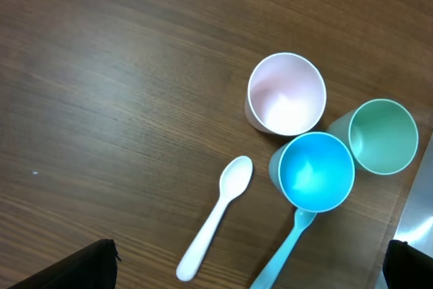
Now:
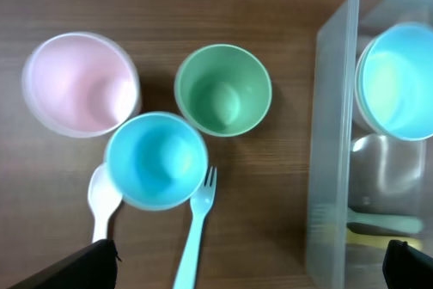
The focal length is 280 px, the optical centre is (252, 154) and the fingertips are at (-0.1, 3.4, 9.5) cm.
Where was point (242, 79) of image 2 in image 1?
[380, 132]
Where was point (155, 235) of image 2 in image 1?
[256, 230]
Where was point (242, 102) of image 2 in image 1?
[366, 148]
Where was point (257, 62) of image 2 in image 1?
[413, 124]
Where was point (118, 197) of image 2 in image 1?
[243, 187]
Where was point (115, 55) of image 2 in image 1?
[316, 81]
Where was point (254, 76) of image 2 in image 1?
[400, 134]
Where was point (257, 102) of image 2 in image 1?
[390, 154]
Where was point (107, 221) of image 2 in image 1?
[228, 203]
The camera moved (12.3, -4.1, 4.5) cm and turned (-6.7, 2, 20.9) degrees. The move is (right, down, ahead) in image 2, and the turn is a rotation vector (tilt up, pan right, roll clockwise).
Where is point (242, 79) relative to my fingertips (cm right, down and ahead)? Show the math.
Match in image 1: (380, 132)
Lens distortion: small
Without the rotation = (380, 132) rotated by (6.7, -2, -20.9) degrees = (349, 57)
Shift in x = 349 - 242 = 107 px
Pixels from centre = 349 - 252 = 97 px
Depth = (focal length × move right - pixels from centre × move ahead) / shift = (280 × 12.3 - 97 × 4.5) / 107 = (3444 - 436.5) / 107 = 3007.5 / 107 = 28.1 cm
Right of the camera = (x - centre x) × depth / focal length = (242 - 252) × 28.1 / 280 = -1.0 cm
Down from the camera = (y - centre y) × depth / focal length = (79 - 154) × 28.1 / 280 = -7.5 cm
Offset = (right, down, depth) - fingertips = (-1.0, -7.5, 28.1) - (-0.1, 3.4, 9.5) = (-0.9, -10.9, 18.6) cm
If I closed now, would that point be between the fingertips? no
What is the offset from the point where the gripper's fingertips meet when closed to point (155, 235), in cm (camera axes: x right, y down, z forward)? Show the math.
Match in image 1: (256, 230)
Lens distortion: small
Without the rotation = (256, 230) rotated by (6.7, -2, -20.9) degrees = (267, 192)
Shift in x = 267 - 155 = 112 px
Pixels from centre = 267 - 252 = 15 px
Depth = (focal length × move right - pixels from centre × move ahead) / shift = (280 × 12.3 - 15 × 4.5) / 112 = (3444 - 67.5) / 112 = 3376.5 / 112 = 30.1 cm
Right of the camera = (x - centre x) × depth / focal length = (155 - 252) × 30.1 / 280 = -10.4 cm
Down from the camera = (y - centre y) × depth / focal length = (235 - 154) × 30.1 / 280 = 8.7 cm
Offset = (right, down, depth) - fingertips = (-10.4, 8.7, 30.1) - (-0.1, 3.4, 9.5) = (-10.3, 5.3, 20.6) cm
If I closed now, would that point be between the fingertips? no
